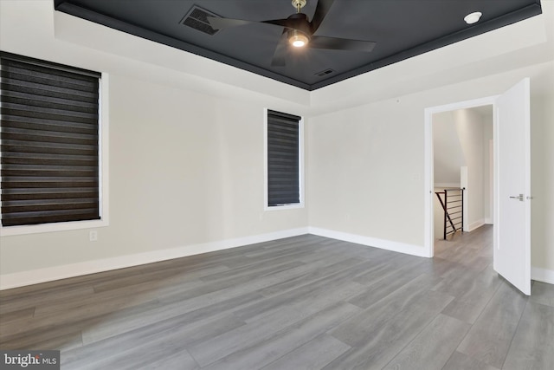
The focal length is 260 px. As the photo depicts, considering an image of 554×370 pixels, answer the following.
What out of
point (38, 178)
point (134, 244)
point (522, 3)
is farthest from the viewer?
point (134, 244)

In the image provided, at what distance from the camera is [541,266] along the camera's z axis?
9.96 ft

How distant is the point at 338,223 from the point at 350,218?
282 millimetres

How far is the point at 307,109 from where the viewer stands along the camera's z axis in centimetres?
512

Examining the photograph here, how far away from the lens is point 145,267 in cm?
351

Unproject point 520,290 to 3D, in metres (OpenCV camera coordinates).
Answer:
(2.48, 1.07, 2.68)

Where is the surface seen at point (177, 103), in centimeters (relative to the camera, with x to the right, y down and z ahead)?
(-149, -121, 394)

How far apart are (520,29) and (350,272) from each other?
316cm

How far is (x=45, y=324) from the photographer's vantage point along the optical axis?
2.12 meters

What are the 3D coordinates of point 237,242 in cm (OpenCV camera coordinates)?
(-69, 100, 461)

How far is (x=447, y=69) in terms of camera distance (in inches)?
126

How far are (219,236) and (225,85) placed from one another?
2387 millimetres

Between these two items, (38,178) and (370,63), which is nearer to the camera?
(38,178)

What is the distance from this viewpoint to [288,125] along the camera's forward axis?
5.55 metres

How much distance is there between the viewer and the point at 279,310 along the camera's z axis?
2342mm

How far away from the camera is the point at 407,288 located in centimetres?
283

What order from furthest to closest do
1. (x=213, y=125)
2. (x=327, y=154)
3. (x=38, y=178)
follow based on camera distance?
(x=327, y=154) → (x=213, y=125) → (x=38, y=178)

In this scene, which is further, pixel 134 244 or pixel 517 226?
pixel 134 244

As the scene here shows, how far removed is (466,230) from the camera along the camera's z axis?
5820 mm

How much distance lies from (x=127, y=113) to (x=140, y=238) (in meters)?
1.69

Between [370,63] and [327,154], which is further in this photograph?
[327,154]

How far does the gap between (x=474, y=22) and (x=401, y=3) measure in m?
0.95

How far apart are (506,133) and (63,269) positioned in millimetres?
5347
